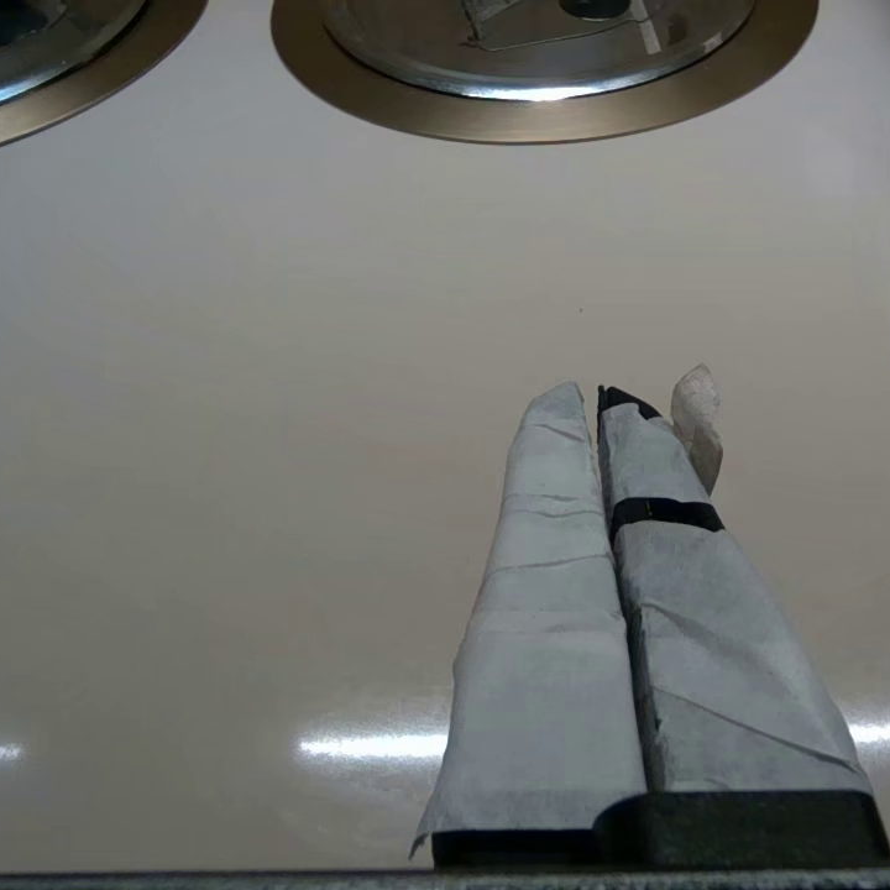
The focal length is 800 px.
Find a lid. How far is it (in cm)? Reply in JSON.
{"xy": [539, 51], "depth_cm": 40.7}
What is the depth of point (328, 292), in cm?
32.4
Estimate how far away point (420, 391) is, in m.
0.29
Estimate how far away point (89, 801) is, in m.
0.21
